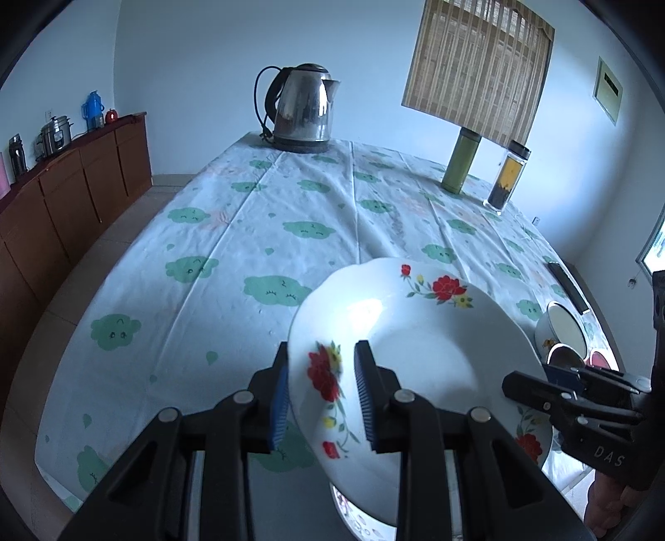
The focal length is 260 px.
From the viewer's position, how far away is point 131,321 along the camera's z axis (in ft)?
0.67

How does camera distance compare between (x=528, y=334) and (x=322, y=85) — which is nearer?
(x=528, y=334)

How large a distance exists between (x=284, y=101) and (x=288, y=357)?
0.67m

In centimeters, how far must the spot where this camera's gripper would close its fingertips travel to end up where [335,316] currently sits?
2.0

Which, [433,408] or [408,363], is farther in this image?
[408,363]

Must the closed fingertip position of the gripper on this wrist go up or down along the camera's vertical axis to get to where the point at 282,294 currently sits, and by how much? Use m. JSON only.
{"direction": "up", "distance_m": 0.024}

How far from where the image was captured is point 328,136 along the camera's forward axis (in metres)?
0.62

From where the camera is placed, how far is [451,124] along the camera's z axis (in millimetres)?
1518

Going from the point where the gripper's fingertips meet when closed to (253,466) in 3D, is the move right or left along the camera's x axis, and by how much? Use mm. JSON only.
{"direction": "left", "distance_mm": 52}

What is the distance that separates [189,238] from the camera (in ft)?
1.00

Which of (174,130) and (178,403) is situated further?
(174,130)

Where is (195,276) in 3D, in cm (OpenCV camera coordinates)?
(-14.6, -0.9, 26.2)

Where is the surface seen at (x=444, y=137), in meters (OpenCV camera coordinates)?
(0.949, -1.157, 1.604)

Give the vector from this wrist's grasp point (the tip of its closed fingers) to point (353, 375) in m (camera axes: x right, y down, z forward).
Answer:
(0.016, 0.015, 0.001)

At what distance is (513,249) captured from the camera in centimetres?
44.5

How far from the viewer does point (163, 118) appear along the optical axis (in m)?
1.53

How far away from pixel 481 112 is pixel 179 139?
2.54m

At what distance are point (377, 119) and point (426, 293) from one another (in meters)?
1.90

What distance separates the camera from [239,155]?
538mm

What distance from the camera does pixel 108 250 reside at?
132.6cm

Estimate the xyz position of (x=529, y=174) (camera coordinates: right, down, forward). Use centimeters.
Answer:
(190.0, -101.7, 162.4)

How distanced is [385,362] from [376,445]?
3.34 inches

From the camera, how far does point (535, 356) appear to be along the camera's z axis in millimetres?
132

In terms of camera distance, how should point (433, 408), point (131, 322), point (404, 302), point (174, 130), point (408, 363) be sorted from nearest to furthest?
point (433, 408) → point (408, 363) → point (404, 302) → point (131, 322) → point (174, 130)

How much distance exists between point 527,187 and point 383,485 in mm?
2701

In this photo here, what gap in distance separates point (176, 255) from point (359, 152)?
612 millimetres

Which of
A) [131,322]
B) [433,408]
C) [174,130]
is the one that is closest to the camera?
[433,408]
